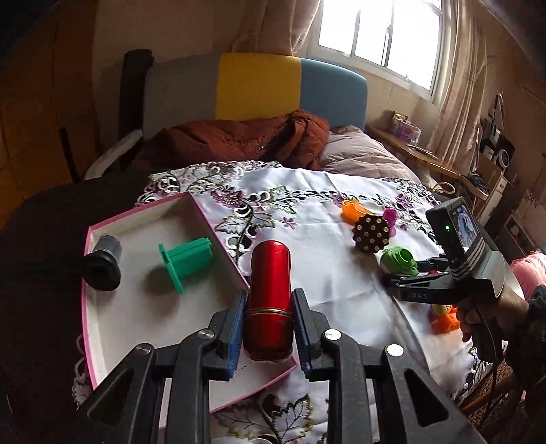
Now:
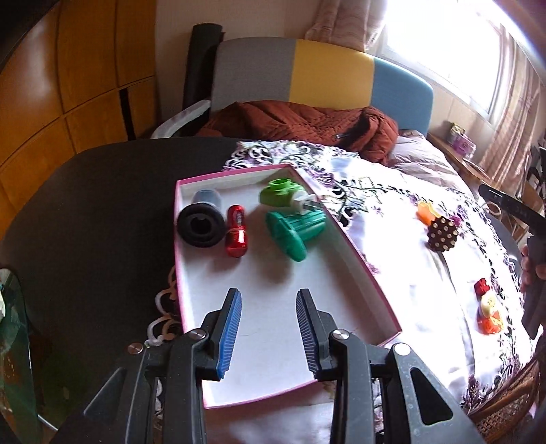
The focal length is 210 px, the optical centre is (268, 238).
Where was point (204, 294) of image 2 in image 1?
[109, 334]
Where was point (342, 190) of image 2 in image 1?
[249, 207]
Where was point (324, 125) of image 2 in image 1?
[248, 138]
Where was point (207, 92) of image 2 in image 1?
[139, 121]
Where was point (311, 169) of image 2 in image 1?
[218, 191]
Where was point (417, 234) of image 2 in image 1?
[341, 240]
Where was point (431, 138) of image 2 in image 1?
[372, 130]
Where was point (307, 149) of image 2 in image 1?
[217, 169]
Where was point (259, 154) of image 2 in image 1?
[168, 185]
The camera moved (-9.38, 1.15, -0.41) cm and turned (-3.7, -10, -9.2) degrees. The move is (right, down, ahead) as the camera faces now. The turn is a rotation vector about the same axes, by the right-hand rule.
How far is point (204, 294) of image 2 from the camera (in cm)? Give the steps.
Match in image 1: (109, 334)
Lens distortion: too large to triangulate
Depth by eye: about 20.7 cm
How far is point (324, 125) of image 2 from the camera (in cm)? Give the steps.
Match in image 1: (248, 138)
Lens distortion: too large to triangulate
Depth by eye: about 65.1 cm
